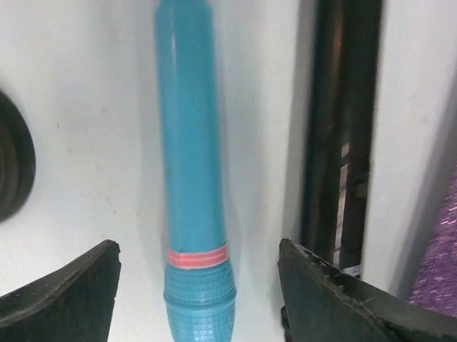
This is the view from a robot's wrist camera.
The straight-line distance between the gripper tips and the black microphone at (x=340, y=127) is 96 mm.
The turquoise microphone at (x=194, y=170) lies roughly 63 mm from the fingertips.
